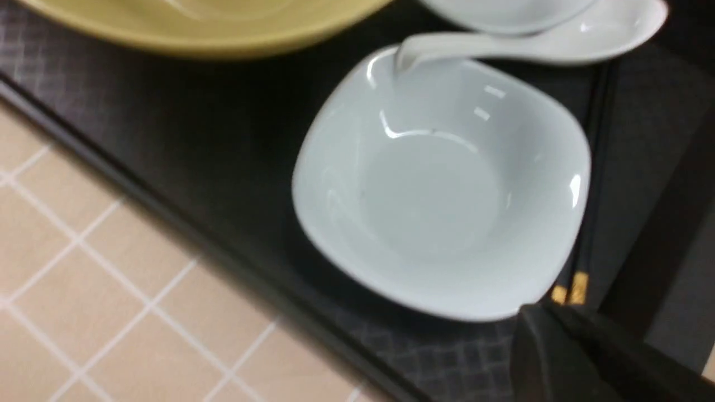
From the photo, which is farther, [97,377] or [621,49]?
[621,49]

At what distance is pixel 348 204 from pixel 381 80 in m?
0.065

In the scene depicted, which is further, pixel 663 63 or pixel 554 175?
pixel 663 63

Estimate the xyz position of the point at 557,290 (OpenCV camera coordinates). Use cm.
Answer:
(8.9, 3.8, 23.9)

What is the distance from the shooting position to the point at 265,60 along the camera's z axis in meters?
0.274

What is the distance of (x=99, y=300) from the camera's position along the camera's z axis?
0.224 metres

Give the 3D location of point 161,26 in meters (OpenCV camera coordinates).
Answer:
(-0.107, -0.095, 0.264)

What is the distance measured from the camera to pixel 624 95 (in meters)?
0.287

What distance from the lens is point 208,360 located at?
8.62 inches

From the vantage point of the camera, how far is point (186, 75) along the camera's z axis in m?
0.266

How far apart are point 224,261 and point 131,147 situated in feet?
0.252

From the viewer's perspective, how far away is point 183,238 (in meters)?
0.237

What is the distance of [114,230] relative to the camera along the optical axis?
0.774 ft

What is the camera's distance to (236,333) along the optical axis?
0.735ft

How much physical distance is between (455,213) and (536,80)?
0.099 meters

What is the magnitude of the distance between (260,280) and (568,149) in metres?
0.152

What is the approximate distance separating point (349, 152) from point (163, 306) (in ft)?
0.359

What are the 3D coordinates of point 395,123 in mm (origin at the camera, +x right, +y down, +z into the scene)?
(14, -44, 256)

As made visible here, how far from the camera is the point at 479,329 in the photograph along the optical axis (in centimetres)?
22.9

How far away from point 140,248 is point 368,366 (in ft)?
0.384
